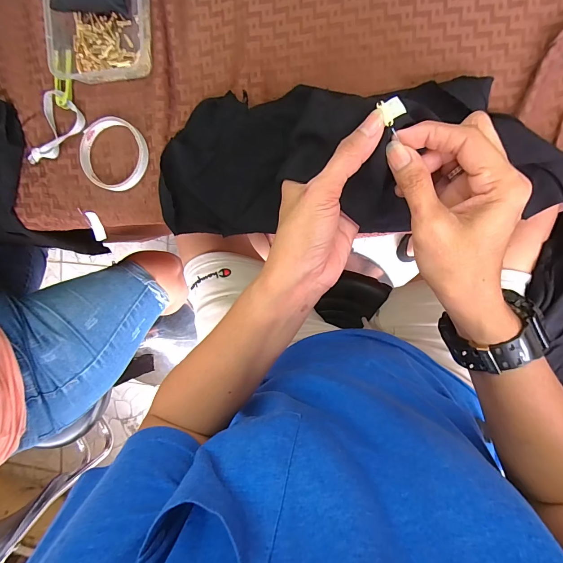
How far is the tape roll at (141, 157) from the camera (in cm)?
38.8
